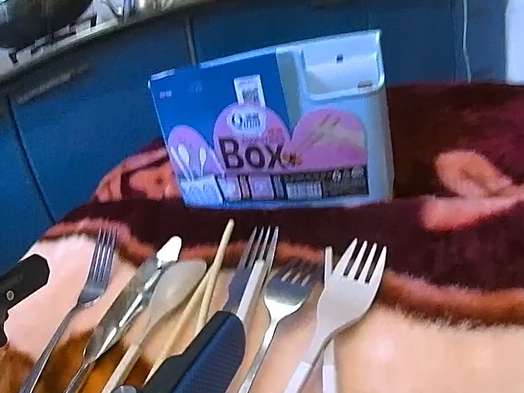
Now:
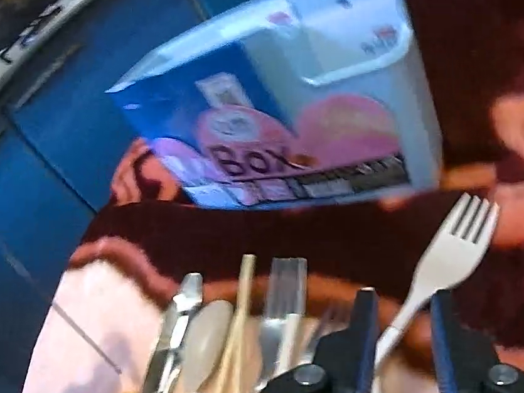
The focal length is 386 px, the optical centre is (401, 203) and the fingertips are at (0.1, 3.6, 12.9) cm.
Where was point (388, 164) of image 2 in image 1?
[354, 174]
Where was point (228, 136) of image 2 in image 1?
[239, 129]
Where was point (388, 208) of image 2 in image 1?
[349, 208]
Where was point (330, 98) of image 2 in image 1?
[324, 111]
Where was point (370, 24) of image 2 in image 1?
[355, 78]
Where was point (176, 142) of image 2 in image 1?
[191, 132]
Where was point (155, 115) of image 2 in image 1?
[184, 105]
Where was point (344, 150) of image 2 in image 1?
[325, 156]
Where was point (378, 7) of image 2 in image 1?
[364, 66]
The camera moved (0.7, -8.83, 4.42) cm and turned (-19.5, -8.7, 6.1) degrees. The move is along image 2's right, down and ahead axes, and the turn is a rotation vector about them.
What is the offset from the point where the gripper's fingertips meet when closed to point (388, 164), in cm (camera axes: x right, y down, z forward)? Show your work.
In image 1: (354, 174)
Lens distortion: small
With the camera's turn undone = (354, 174) rotated by (19.5, 8.7, -6.1) degrees = (401, 36)
Disparity in y = 36 - 164 = -128 px
Pixels from centre = 36 - 203 = -167 px
Depth = (focal length * move down - pixels from centre * move ahead) / disparity = (386 * (-8.83) - (-167) * 4.42) / (-128) = (-3408.38 - (-738.14)) / (-128) = -2670.24 / (-128) = 20.9 cm
Right of the camera = (x - centre x) * depth / focal length = (388 - 401) * 20.9 / 386 = -0.7 cm
Down from the camera = (y - centre y) * depth / focal length = (164 - 203) * 20.9 / 386 = -2.1 cm
From the fingertips = (right, down, depth) - fingertips = (-0.7, -2.1, 20.9) - (0.1, 3.6, 12.9) = (-0.8, -5.7, 8.0) cm
Is that point where the fingertips would close? no
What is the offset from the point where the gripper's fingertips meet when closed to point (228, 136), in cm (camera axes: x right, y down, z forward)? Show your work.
In image 1: (239, 129)
Lens distortion: noticeable, but triangulation still works here
With the camera's turn undone = (239, 129) rotated by (19.5, 8.7, -6.1) degrees = (275, 3)
Disparity in y = 3 - 136 = -133 px
Pixels from centre = 3 - 203 = -200 px
Depth = (focal length * move down - pixels from centre * move ahead) / disparity = (386 * (-8.83) - (-200) * 4.42) / (-133) = (-3408.38 - (-884)) / (-133) = -2524.38 / (-133) = 19.0 cm
Right of the camera ≈ -9.3 cm
Down from the camera ≈ -3.6 cm
From the fingertips = (right, down, depth) - fingertips = (-9.3, -3.6, 19.0) - (0.1, 3.6, 12.9) = (-9.4, -7.2, 6.1) cm
Is that point where the fingertips would close? no
